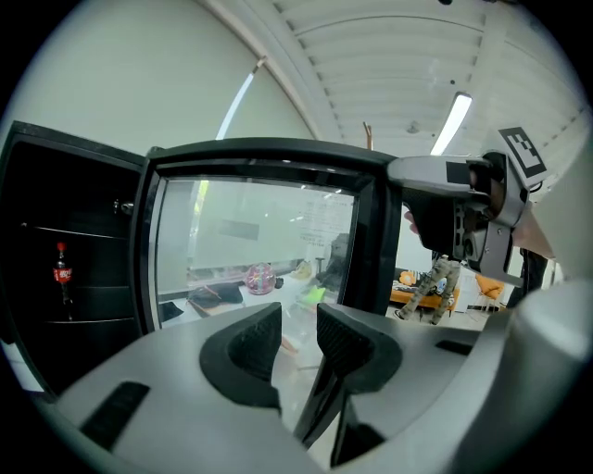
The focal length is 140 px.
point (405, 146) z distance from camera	205cm
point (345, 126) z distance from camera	200cm
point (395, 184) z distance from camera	11cm
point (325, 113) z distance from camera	167cm
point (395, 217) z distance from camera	12cm
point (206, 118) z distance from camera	64cm
